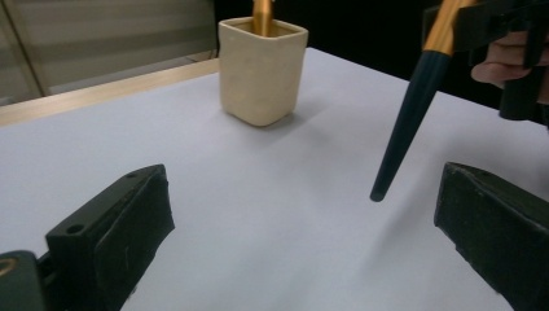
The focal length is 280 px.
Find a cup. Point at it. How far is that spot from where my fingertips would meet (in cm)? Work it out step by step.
Where the fingertips would meet: pixel (300, 171), depth ≈ 11.2 cm
Cup: pixel (259, 60), depth ≈ 29.0 cm
Forward = object depth - fingertip depth = 29.0 - 11.2 = 17.8 cm
Right of the fingertips ≈ -2.5 cm
Down from the fingertips ≈ -10.5 cm
Straight-line distance = √(forward² + right² + down²) = √(17.8² + (-2.5)² + (-10.5)²) = 20.8 cm
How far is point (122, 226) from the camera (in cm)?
6.7
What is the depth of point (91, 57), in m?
1.281
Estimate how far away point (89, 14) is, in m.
1.198
